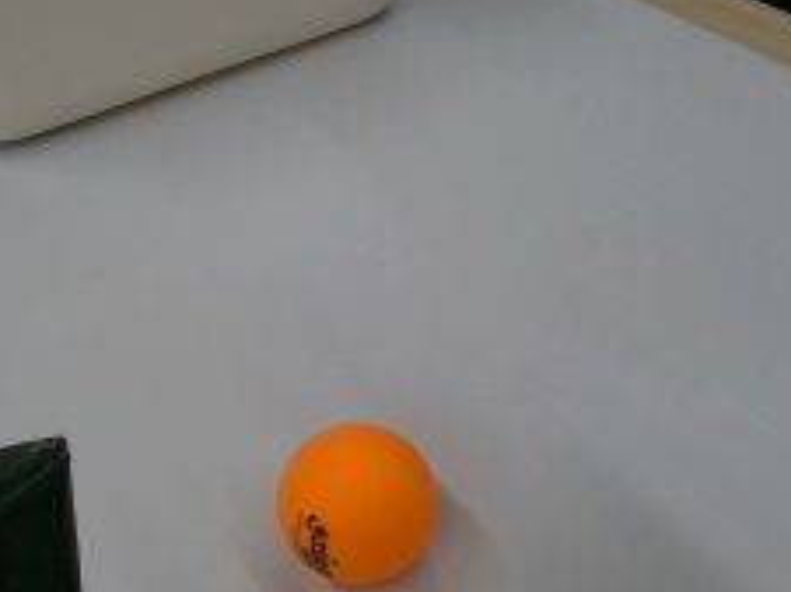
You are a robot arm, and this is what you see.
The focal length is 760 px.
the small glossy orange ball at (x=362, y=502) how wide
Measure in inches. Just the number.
1.5
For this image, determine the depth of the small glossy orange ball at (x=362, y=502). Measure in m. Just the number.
0.177
